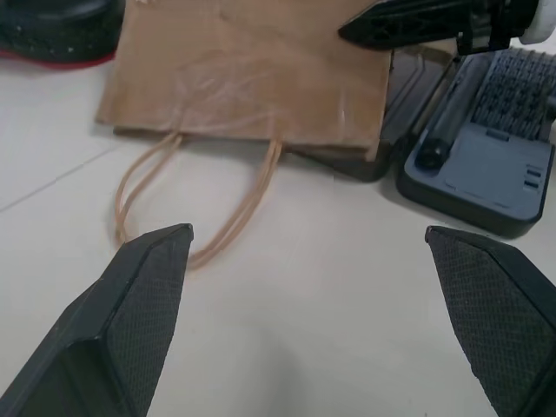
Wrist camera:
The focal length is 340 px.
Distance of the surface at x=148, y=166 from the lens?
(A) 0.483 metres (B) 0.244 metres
B

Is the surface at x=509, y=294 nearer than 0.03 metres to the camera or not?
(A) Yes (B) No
B

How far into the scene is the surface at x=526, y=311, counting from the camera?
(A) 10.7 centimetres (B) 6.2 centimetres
B

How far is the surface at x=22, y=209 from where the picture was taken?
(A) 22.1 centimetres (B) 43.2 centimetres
A

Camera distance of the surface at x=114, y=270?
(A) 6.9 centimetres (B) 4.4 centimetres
A

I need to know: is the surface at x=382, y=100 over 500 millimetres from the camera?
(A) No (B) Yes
A

